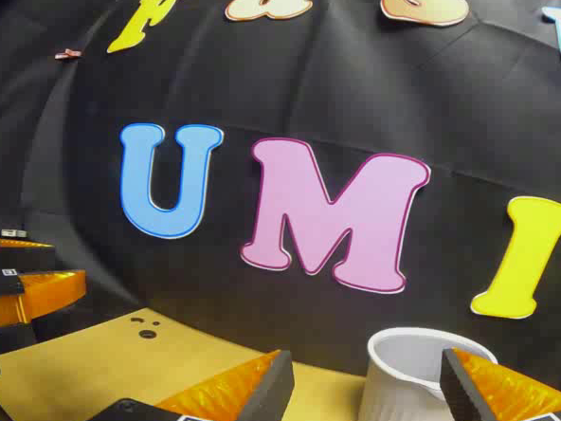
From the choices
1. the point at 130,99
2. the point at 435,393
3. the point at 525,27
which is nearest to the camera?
the point at 435,393

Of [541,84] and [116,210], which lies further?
[116,210]

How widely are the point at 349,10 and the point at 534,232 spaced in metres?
0.637

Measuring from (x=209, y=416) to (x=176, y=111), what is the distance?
2.338 ft

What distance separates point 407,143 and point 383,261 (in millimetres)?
251

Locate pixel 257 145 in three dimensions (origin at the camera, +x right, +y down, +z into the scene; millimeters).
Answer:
(-52, -147, 601)

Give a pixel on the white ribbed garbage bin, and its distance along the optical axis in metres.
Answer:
(404, 410), 0.301 metres

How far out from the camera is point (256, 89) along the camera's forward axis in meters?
0.592

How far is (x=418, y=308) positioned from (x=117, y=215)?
82.9cm

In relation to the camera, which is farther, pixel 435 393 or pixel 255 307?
pixel 255 307

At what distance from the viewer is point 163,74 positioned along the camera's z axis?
660 mm

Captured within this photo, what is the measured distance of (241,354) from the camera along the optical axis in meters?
0.711

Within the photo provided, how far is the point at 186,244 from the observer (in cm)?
70.6

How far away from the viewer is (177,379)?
1.816ft

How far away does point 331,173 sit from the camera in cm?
54.9

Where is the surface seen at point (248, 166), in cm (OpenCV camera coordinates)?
(-6.8, -10.2, 61.8)

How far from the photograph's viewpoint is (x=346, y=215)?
54.7 cm

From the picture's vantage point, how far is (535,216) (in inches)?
15.81
